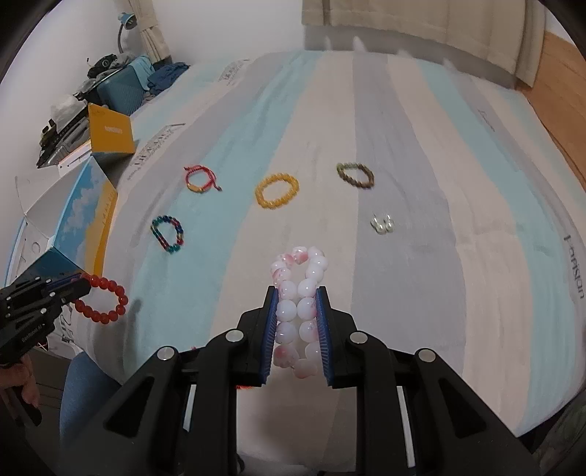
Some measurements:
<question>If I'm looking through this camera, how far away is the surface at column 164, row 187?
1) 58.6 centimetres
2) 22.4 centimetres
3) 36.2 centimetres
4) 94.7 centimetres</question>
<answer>3</answer>
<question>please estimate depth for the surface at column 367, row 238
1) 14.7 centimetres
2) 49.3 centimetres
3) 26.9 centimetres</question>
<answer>3</answer>
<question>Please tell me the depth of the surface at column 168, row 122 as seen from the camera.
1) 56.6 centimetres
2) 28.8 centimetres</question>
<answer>1</answer>
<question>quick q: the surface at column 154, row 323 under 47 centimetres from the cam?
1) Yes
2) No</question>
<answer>1</answer>
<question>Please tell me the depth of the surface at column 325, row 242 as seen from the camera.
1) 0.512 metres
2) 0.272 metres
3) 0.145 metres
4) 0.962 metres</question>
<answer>2</answer>
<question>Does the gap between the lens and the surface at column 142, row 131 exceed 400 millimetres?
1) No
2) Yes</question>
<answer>2</answer>
